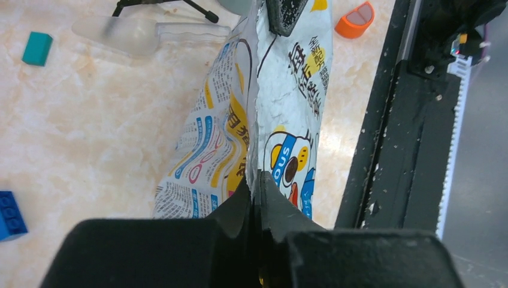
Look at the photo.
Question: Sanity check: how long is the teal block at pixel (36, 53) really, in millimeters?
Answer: 51

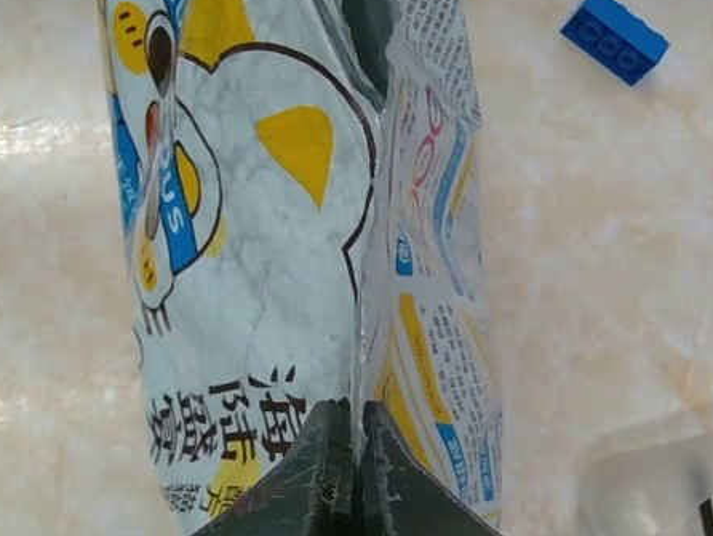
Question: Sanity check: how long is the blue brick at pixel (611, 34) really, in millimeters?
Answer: 62

